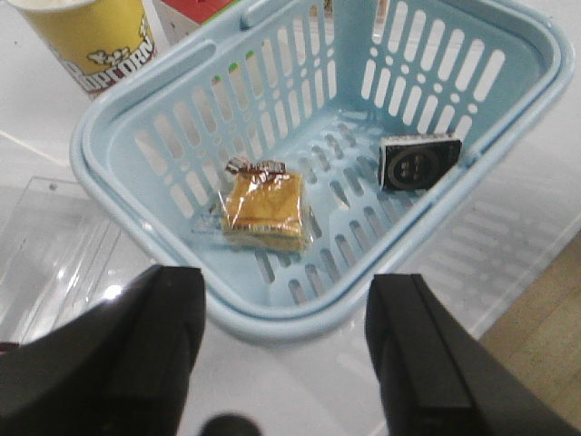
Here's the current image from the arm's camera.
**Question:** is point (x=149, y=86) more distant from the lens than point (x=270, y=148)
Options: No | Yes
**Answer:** No

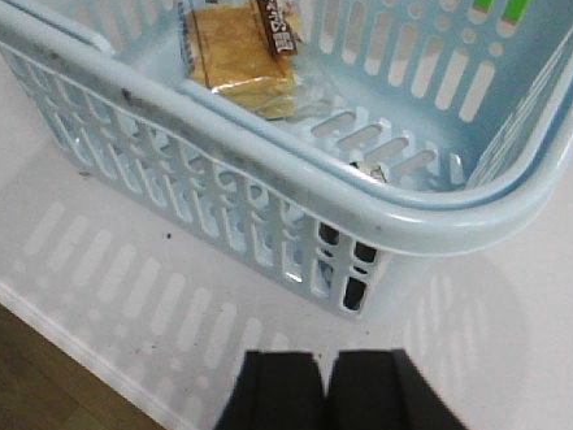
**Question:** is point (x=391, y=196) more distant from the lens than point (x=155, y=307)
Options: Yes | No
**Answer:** No

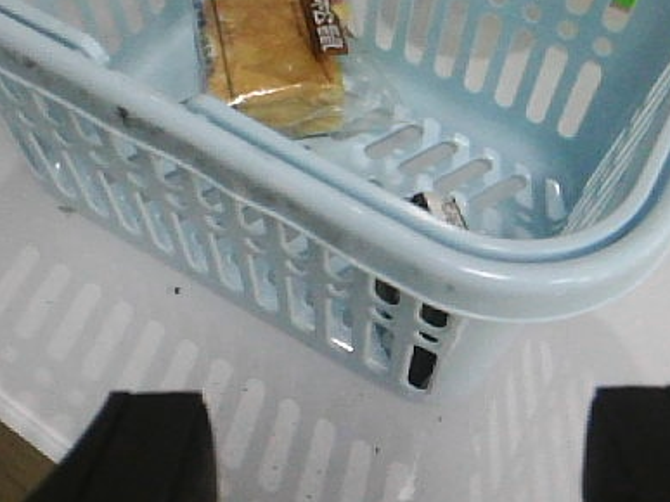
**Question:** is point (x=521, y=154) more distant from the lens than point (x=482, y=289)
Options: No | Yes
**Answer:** Yes

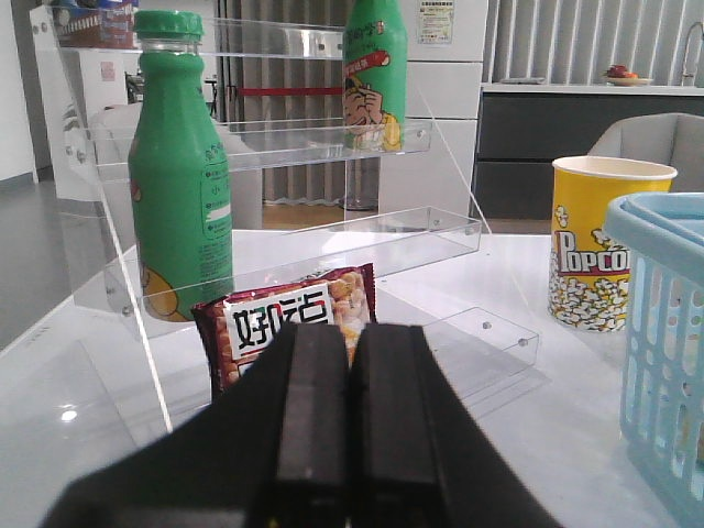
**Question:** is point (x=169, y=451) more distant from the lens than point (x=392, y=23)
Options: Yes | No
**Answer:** No

